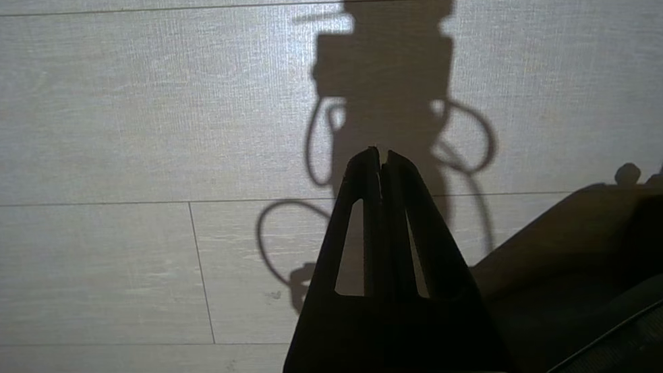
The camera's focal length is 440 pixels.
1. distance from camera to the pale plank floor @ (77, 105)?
roughly 17.9 in
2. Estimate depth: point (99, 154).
roughly 18.6 in
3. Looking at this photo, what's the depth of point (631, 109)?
roughly 17.1 in
